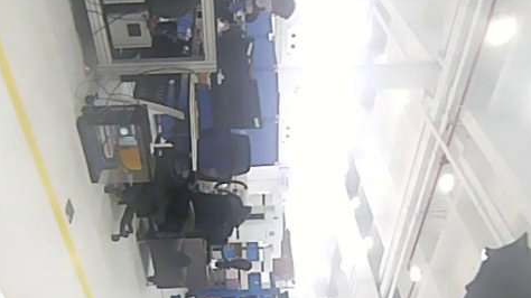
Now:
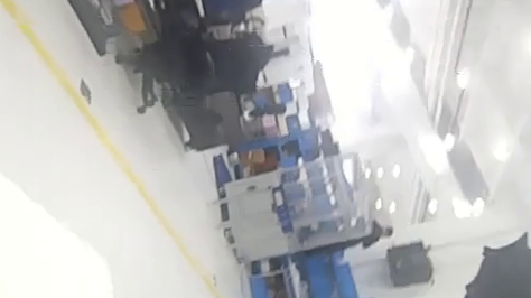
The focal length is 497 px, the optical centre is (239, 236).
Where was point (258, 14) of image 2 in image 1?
[242, 179]
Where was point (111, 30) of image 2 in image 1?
[108, 164]
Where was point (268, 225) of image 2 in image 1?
out of view
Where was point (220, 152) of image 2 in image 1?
[178, 293]
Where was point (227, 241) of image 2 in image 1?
out of view
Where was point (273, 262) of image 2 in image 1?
out of view
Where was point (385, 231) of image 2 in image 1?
out of view
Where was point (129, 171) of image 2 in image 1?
[88, 294]
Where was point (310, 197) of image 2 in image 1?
out of view
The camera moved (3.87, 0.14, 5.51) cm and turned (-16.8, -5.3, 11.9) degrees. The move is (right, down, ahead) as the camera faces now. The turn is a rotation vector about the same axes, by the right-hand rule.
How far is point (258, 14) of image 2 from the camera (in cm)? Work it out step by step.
Match in image 1: (242, 179)
Lens distortion: small
With the camera's turn undone = (242, 179) rotated by (16.8, 5.3, -11.9) degrees = (261, 18)
Parallax in y = 18 − 14 = 4 px, too small to triangulate
Estimated depth ≈ 414.9 cm
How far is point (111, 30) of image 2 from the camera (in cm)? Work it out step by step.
Match in image 1: (108, 164)
Lens distortion: small
With the camera's turn undone = (108, 164) rotated by (16.8, 5.3, -11.9) degrees = (119, 35)
Parallax in x = 119 − 111 = 8 px, too small to triangulate
Estimated depth ≈ 320.6 cm
